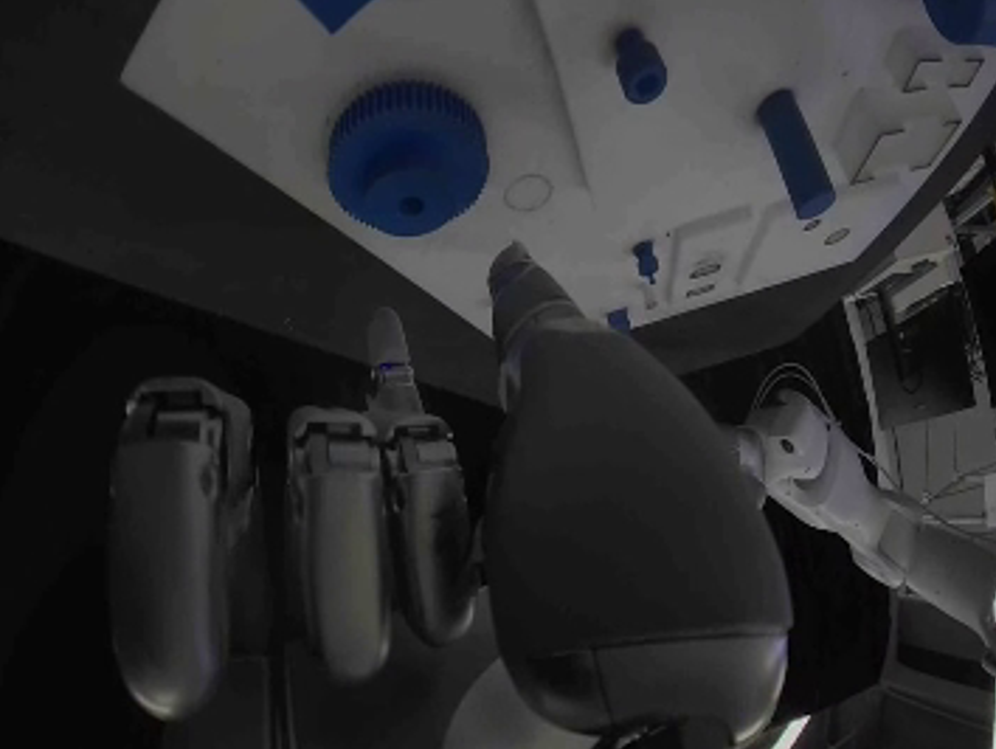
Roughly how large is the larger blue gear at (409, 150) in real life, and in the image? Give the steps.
Actual size ~ 5.0 cm
Opposite edges: (409, 83), (409, 235)
Size in pixels = 235 - 83 = 152 px
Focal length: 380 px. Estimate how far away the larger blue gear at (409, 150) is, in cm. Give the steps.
Distance = focal length * actual size / size in pixels = 380 * 5.0 / 152 = 12.5 cm
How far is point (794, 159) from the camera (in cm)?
9.7
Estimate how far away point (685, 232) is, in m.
0.207
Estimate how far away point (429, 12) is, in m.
0.091
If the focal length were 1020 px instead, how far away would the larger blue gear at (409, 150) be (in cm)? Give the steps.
Distance = focal length * actual size / size in pixels = 1020 * 5.0 / 152 = 33.6 cm
